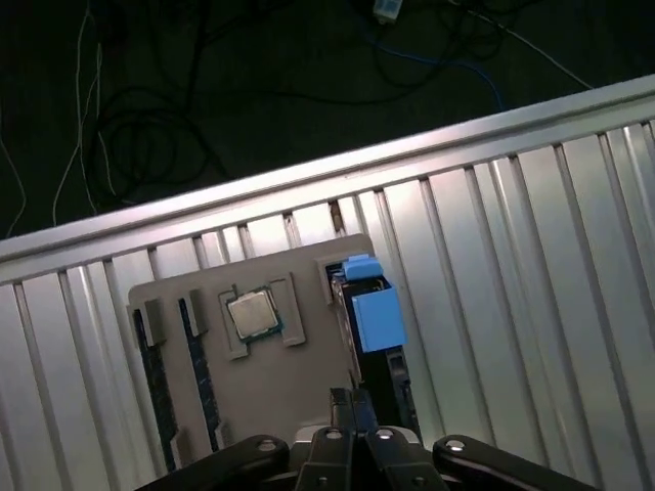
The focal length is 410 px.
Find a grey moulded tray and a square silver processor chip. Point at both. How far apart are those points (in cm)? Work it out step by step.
Grey moulded tray: pixel (230, 389), depth ≈ 33.4 cm
Square silver processor chip: pixel (253, 309), depth ≈ 32.3 cm
Difference across the image ≈ 7.1 cm
Depth difference = 33.4 - 32.3 = 1.1 cm
Distance = √(difference across the image² + depth difference²) = √(7.1² + 1.1²) = 7.2 cm
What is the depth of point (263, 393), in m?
0.334
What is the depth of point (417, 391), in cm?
34.1
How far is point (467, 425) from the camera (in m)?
0.340
